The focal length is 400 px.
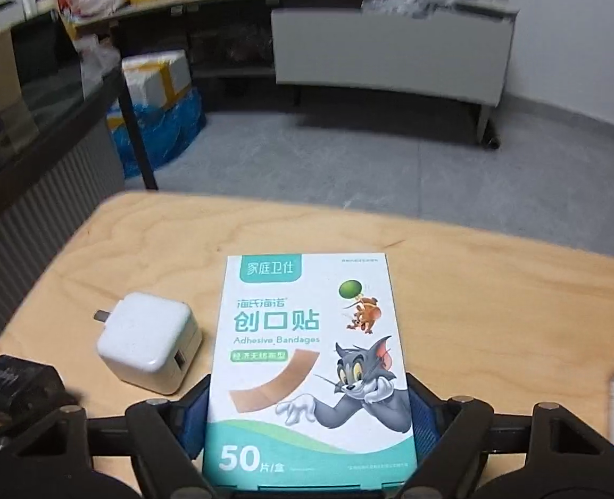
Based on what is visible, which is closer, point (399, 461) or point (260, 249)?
point (399, 461)

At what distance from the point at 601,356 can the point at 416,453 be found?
154 mm

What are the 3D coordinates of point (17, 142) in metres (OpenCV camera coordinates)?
(-0.266, -0.106, 0.287)

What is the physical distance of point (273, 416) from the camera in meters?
0.11

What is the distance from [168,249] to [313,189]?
0.72 meters

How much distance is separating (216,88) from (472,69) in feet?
3.02

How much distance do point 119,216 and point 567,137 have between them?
1.50 metres

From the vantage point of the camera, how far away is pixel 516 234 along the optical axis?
0.83m

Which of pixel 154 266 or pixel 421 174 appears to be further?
pixel 421 174

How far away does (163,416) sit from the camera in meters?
0.09

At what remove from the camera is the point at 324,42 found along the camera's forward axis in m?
0.90

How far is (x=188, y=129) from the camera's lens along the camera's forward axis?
112.7cm

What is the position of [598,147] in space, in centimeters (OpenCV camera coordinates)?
(110.5, -42.2, 118.4)

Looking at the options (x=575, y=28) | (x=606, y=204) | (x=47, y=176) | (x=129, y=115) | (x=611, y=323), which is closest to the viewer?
(x=611, y=323)

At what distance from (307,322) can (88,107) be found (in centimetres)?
35.2

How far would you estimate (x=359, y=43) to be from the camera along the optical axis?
0.89m

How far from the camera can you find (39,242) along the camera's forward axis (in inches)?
14.26

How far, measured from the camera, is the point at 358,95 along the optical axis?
135.2cm

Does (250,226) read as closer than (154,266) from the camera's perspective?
No

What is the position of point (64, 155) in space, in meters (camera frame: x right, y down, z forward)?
(-0.226, -0.094, 0.315)

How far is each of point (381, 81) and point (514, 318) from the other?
0.89m

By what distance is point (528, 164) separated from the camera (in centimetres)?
105.2

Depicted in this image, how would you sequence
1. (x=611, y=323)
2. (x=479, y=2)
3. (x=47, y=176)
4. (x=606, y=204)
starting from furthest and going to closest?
(x=606, y=204)
(x=479, y=2)
(x=47, y=176)
(x=611, y=323)
